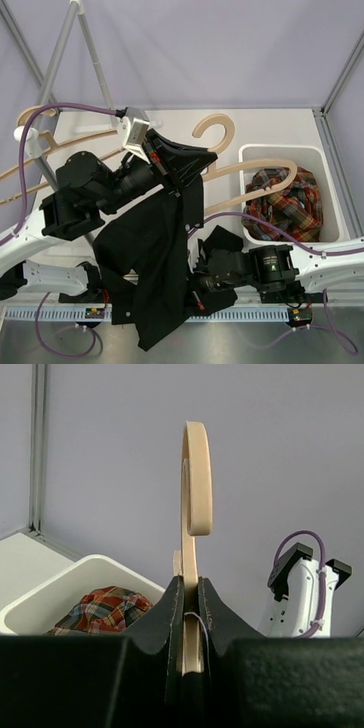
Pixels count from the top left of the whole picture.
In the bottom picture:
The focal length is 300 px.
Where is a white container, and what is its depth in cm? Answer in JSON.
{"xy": [51, 594], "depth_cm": 60.1}
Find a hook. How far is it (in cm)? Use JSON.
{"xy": [196, 475], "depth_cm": 10.0}
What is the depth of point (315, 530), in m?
0.677
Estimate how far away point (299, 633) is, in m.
0.368
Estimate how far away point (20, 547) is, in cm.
87.7
